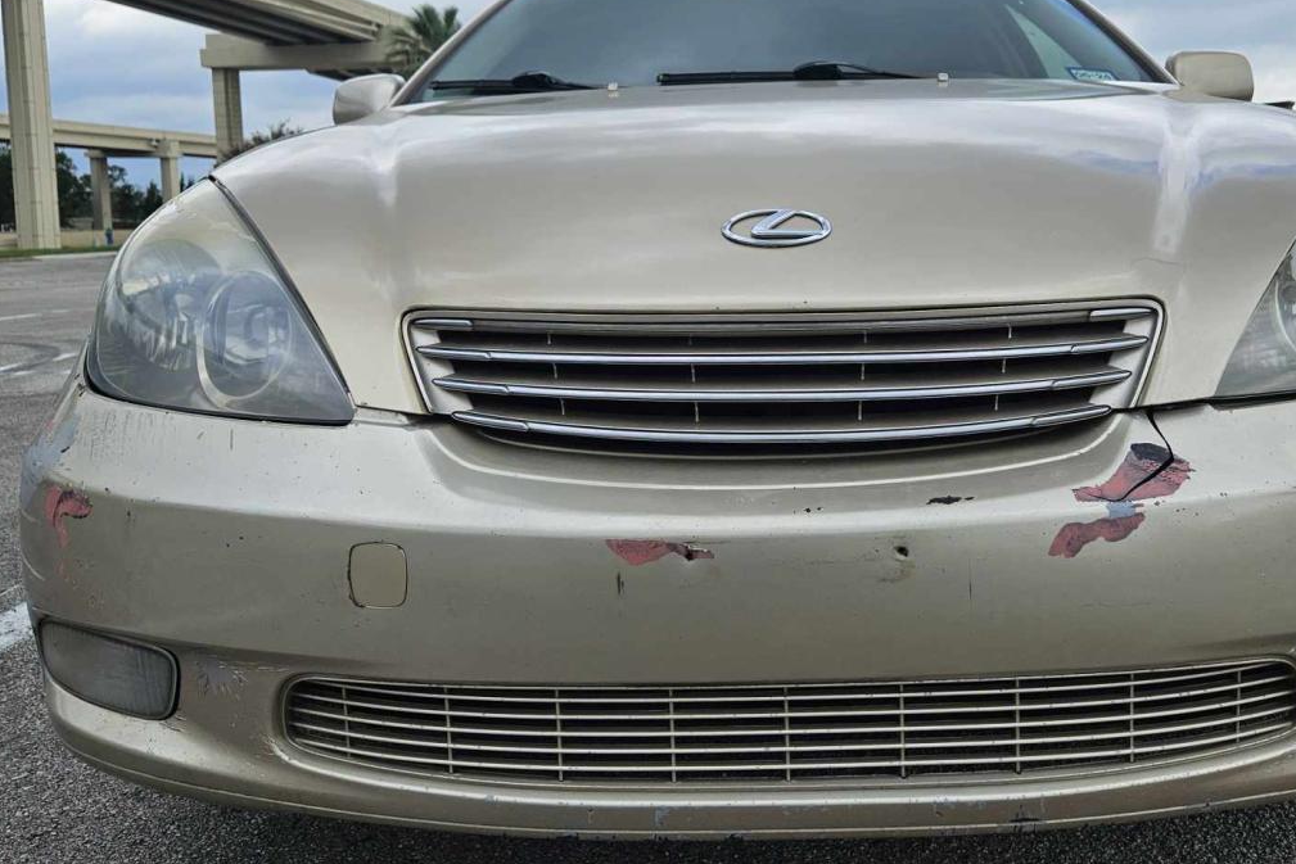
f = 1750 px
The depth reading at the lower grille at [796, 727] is 190 centimetres.
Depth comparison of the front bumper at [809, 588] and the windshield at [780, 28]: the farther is the windshield.
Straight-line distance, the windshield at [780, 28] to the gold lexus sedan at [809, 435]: 158 centimetres.
